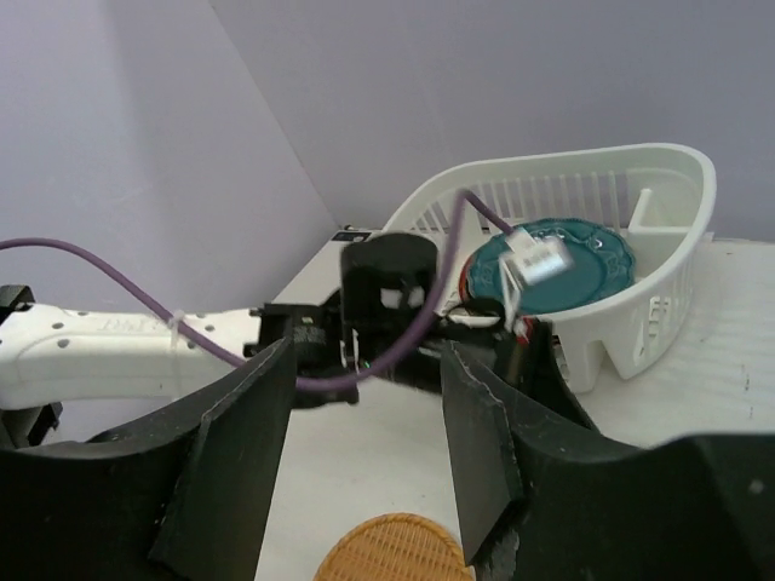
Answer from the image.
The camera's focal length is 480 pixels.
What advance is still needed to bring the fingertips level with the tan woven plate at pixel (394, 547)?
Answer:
That'd be 2.7 cm.
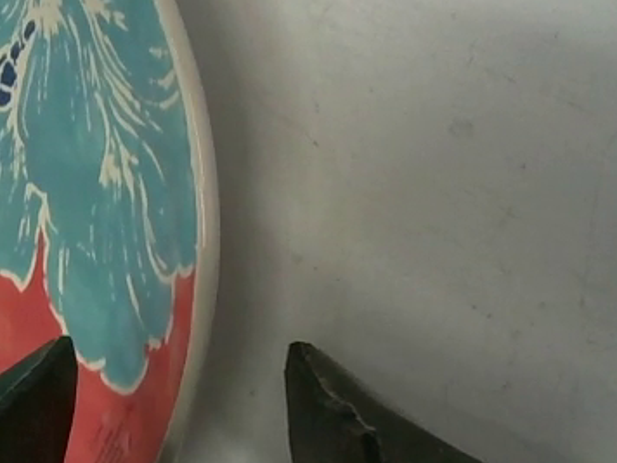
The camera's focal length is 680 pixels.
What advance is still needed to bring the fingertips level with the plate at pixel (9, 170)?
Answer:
That'd be 6.9 cm.
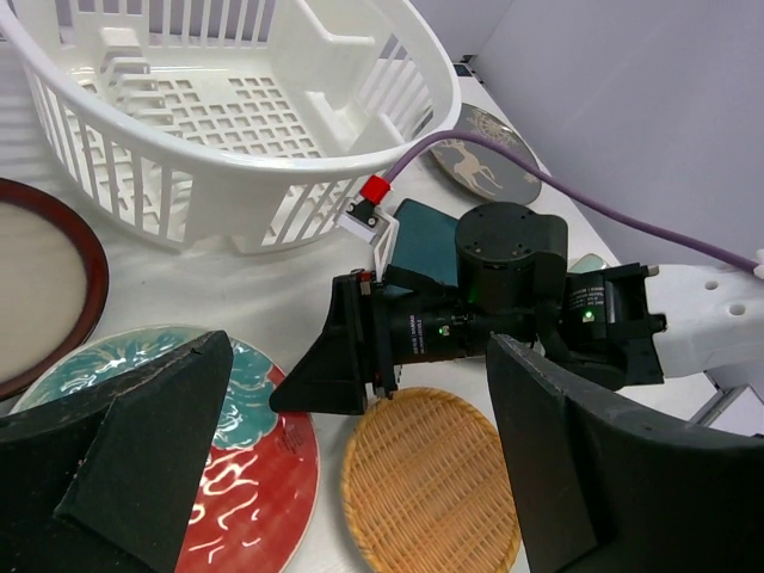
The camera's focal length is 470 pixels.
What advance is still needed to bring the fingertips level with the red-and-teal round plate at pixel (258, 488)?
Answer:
That'd be 2.6 cm.
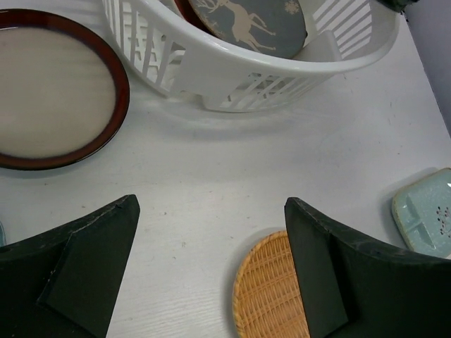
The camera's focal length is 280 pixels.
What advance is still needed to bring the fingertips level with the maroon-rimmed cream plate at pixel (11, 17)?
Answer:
That'd be 26.6 cm.
